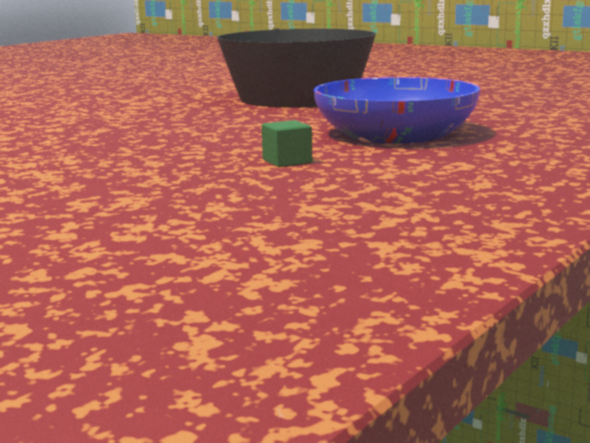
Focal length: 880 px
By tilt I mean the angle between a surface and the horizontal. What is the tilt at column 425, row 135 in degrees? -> 38
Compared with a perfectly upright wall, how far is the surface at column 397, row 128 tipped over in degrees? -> 39
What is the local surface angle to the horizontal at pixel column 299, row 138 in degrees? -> 90
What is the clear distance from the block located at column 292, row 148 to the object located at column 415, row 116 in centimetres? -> 4
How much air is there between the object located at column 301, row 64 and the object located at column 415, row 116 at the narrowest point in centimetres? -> 6
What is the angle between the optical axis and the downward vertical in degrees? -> 73
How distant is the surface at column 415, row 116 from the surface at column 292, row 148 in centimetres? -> 9
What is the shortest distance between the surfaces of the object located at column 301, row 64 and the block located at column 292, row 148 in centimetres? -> 17
